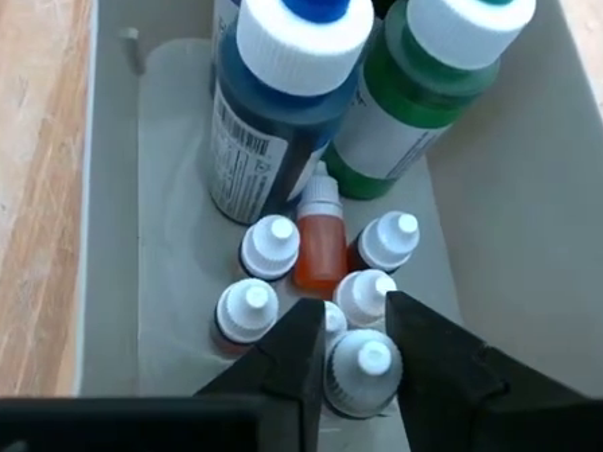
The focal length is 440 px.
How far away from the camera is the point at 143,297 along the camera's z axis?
0.153 meters

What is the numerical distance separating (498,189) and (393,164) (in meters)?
0.040

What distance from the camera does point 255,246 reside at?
0.430 ft

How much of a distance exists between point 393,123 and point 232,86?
57 mm

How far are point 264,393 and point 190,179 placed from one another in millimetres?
124

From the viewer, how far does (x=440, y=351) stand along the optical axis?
7.2 centimetres

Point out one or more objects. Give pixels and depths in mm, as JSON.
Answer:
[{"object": "food coloring bottles", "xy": [325, 191], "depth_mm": 158}, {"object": "grey tray", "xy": [526, 232], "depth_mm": 144}]

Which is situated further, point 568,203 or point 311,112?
point 568,203

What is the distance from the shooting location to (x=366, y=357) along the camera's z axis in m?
0.084

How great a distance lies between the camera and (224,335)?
130 mm

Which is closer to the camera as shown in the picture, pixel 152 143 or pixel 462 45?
pixel 462 45

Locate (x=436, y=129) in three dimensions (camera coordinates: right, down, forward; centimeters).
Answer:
(4.4, -3.1, 14.0)

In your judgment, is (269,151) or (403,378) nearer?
(403,378)

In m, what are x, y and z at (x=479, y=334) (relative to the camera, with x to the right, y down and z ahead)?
(0.069, 0.042, 0.165)

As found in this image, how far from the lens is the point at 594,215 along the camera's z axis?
0.118 m

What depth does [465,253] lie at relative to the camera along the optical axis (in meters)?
0.175

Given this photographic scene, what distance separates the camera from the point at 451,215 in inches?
7.24

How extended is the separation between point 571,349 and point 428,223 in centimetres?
7.7
